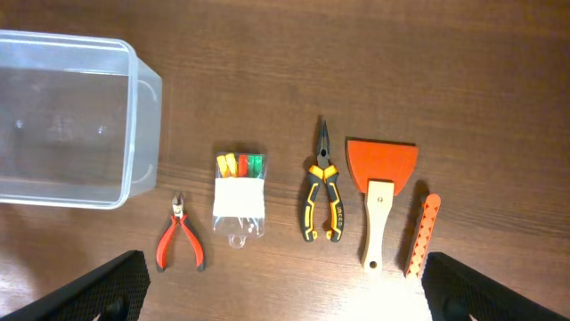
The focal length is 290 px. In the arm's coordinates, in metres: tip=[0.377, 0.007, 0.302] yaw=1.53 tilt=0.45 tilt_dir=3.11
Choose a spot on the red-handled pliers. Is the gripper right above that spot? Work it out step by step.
Red-handled pliers: at (179, 218)
Where the gripper would land: (283, 188)
Error right in the image ≈ -0.144 m
Error up in the image ≈ -0.042 m
Image right, in the arm's axes = (cos(yaw), sin(yaw)) = (cos(1.53), sin(1.53)) = (0.041, 0.999)
Image up, in the arm's axes = (-sin(yaw), cos(yaw)) = (-0.999, 0.041)
Move = error right · image right + error up · image up = -0.144 · (0.041, 0.999) + (-0.042) · (-0.999, 0.041) = (0.036, -0.146) m
Goal = tip + move = (0.377, 0.007) + (0.036, -0.146) = (0.413, -0.139) m
Length of the move = √(0.036² + (-0.146)²) = 0.150 m
Lined up (within 0.02 m)? 0.150 ≥ 0.02, so no
